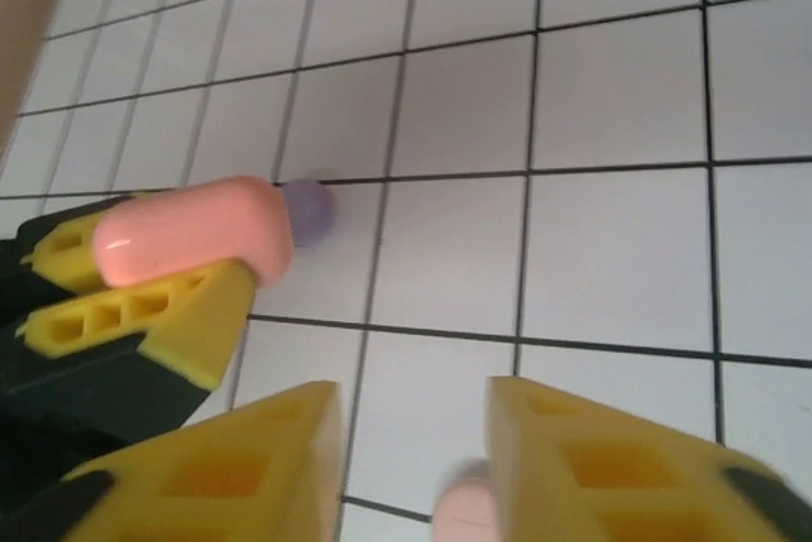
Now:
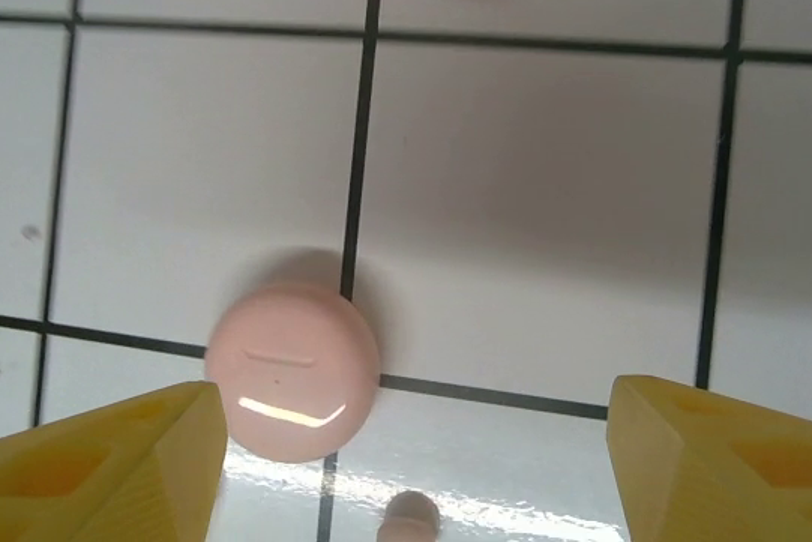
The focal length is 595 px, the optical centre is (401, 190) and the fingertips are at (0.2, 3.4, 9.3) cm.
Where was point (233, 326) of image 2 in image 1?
[447, 502]
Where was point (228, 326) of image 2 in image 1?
[444, 502]
